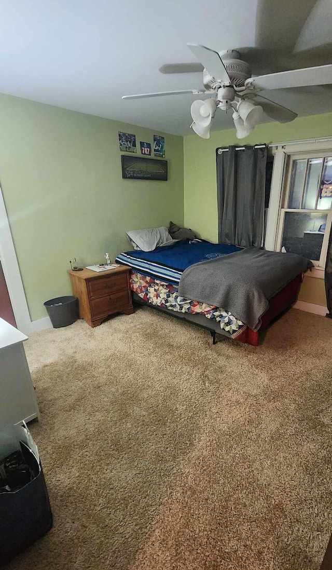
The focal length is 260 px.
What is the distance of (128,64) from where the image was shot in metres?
1.79

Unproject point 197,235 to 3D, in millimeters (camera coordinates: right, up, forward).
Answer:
(502, 784, 4172)

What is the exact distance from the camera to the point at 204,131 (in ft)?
5.96

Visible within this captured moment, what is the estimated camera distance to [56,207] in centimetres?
279

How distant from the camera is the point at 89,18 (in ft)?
4.39

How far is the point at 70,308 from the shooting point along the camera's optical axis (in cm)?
292

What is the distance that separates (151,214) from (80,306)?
5.45 ft

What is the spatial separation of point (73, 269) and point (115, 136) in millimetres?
1659

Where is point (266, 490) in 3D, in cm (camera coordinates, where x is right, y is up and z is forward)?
(50, -102, 129)

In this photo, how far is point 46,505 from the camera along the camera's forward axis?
110 cm

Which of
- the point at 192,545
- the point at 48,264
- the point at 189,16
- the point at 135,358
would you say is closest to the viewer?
the point at 192,545

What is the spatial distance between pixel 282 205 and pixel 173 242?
1.49m

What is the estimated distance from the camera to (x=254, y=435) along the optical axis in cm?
159

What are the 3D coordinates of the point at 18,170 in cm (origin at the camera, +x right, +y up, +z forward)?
(-140, 109, 248)

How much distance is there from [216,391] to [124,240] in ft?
7.55

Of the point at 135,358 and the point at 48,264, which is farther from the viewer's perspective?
the point at 48,264

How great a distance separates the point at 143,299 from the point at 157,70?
2.10m

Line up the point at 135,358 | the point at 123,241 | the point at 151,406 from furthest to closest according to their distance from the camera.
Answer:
the point at 123,241, the point at 135,358, the point at 151,406

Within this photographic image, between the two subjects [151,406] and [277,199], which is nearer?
[151,406]

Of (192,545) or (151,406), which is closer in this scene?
(192,545)

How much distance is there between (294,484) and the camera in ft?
4.33

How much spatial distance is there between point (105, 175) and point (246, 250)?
1934 mm

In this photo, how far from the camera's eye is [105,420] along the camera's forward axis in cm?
171
